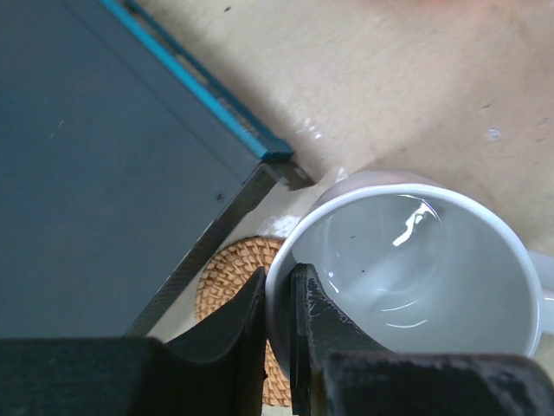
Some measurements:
Operator: Tell me the distance from the viewpoint to the surface at (464, 334).
Robot: 13.7 centimeters
Operator: If I'm looking through this camera, how far away is the surface at (251, 227)?
Robot: 23.5 centimeters
Operator: depth of the surface at (151, 283)
Robot: 21.7 centimeters
Operator: nearer the camera? the surface at (270, 300) or the surface at (508, 137)
Robot: the surface at (270, 300)
Operator: Range to the surface at (428, 151)?
Robot: 19.0 centimeters
Operator: How far are the surface at (508, 137) and the surface at (270, 300) from each other?
Robot: 14.8 centimeters
